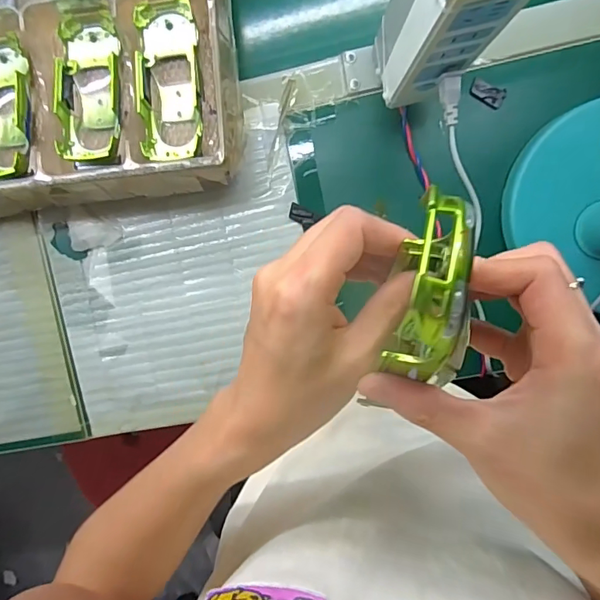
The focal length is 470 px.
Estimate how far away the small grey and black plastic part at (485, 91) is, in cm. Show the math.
Edges: (470, 86), (504, 101)
Physical span: about 3.6 cm
Span in the image = sqrt((504 - 470)^2 + (101 - 86)^2) = 37 px
Distance from the camera = focal length * physical span / span in the image = 470 * 3.6 / 37 = 45.7 cm
